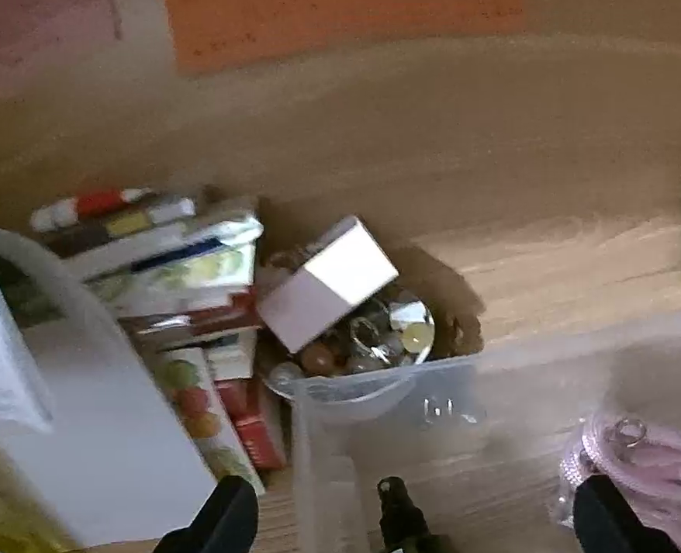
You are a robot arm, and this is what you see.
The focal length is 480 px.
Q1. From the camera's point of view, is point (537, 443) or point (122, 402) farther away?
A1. I think point (537, 443).

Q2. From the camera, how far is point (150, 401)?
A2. It's roughly 20.7cm from the lens.

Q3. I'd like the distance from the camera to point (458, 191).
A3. 31.5cm from the camera.

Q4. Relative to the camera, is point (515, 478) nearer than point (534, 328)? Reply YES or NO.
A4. YES

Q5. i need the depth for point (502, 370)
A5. About 22.8cm from the camera.

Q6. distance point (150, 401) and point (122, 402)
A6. 1.3cm or so.

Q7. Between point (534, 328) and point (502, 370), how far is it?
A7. Around 15.0cm, point to point.

